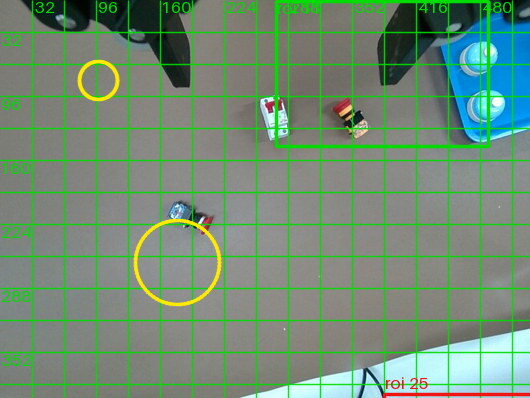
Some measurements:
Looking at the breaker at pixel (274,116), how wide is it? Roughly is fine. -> ~0.05 metres.
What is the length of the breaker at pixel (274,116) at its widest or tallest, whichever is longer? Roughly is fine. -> ~0.08 metres.
